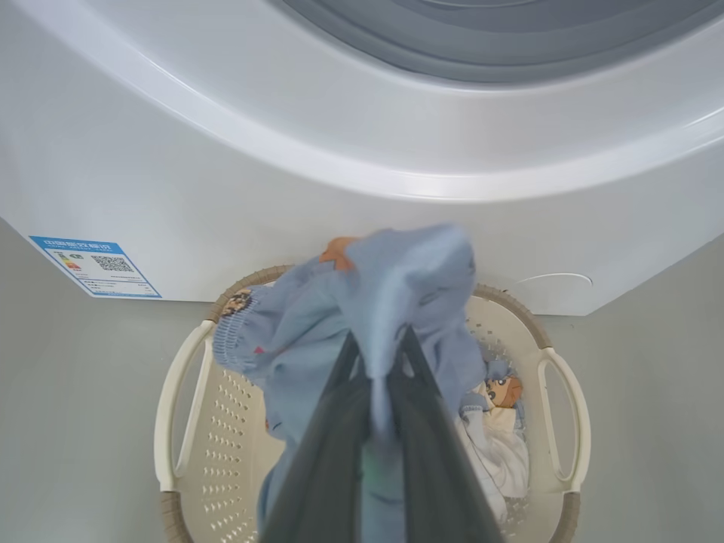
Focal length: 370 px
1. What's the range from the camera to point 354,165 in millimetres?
246
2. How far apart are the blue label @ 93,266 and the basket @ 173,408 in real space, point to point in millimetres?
169
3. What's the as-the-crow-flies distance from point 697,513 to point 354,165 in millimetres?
543
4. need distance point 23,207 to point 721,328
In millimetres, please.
829
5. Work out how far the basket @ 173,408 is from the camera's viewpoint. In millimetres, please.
247
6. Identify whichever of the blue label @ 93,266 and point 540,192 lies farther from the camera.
blue label @ 93,266
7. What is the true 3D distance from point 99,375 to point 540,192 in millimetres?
430
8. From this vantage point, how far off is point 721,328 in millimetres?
523
